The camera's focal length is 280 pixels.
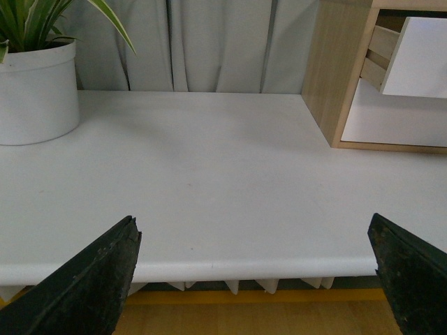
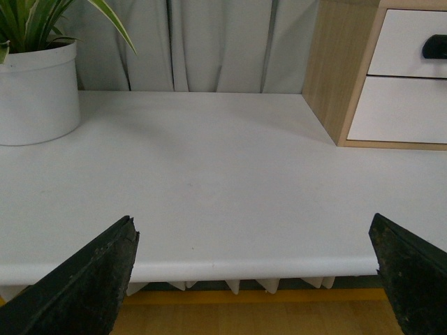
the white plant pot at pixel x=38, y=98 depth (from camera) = 39.9 cm
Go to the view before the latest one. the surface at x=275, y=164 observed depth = 40.9 cm
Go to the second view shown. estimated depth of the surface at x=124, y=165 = 39.7 cm
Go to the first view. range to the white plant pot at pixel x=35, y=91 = 39.1 cm
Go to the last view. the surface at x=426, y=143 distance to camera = 43.9 cm
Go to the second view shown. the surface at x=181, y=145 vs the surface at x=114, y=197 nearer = the surface at x=114, y=197
